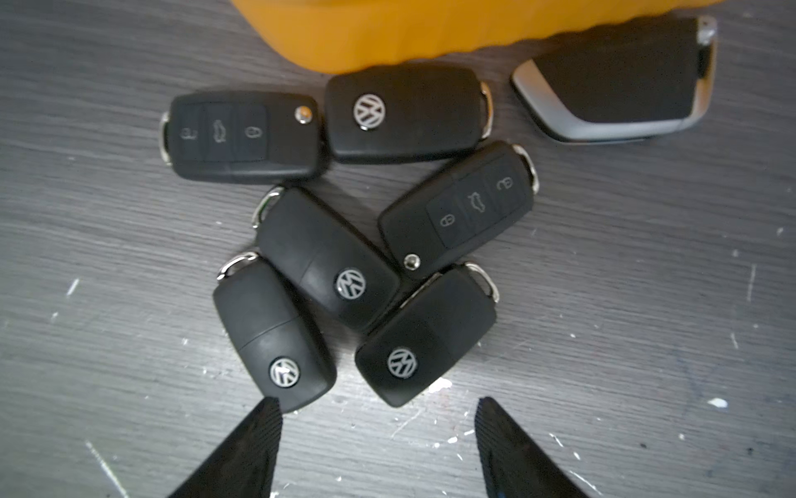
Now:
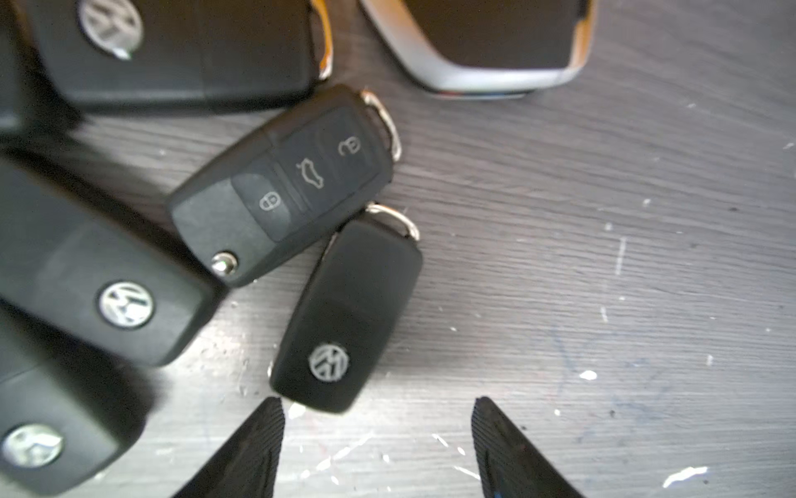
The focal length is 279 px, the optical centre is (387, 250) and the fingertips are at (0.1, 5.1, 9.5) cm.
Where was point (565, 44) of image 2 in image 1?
[686, 100]
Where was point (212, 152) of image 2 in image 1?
[400, 187]
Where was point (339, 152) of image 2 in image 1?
[497, 187]
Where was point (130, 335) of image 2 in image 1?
[348, 305]
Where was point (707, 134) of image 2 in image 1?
out of view
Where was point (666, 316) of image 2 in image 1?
out of view
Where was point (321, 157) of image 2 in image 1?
[486, 190]
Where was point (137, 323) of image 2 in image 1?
[354, 298]
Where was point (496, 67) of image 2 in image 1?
[621, 121]
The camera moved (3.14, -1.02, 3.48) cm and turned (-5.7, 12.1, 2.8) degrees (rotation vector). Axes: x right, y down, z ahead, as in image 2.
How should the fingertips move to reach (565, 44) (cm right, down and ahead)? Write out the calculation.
In image 1: (686, 100)
Lens distortion: small
With the camera's turn undone = (686, 100) rotated by (5.7, -12.1, -2.8) degrees = (587, 81)
Parallax in y = 81 - 44 = 37 px
Pixels from centre = 81 - 250 = -169 px
Depth = (focal length * move down - pixels from centre * move ahead) / parallax = (279 * (-1.02) - (-169) * 3.48) / 37 = (-284.58 - (-588.12)) / 37 = 303.54 / 37 = 8.2 cm
Right of the camera ~ 5.3 cm
Down from the camera ~ -5.7 cm
Offset = (right, down, depth) - fingertips = (5.3, -5.7, 8.2) - (0.1, 5.1, 9.5) = (5.2, -10.8, -1.3) cm
Is that point where the fingertips would close? no
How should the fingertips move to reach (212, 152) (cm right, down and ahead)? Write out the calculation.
In image 1: (400, 187)
Lens distortion: small
With the camera's turn undone = (400, 187) rotated by (5.7, -12.1, -2.8) degrees = (336, 157)
Parallax in x = 336 - 212 = 124 px
Pixels from centre = 336 - 387 = -51 px
Depth = (focal length * move right - pixels from centre * move ahead) / parallax = (279 * 3.14 - (-51) * 3.48) / 124 = (876.06 - (-177.48)) / 124 = 1053.54 / 124 = 8.5 cm
Right of the camera ~ -5.3 cm
Down from the camera ~ -2.8 cm
Offset = (right, down, depth) - fingertips = (-5.3, -2.8, 8.5) - (0.1, 5.1, 9.5) = (-5.4, -7.9, -1.0) cm
Is that point where the fingertips would close? no
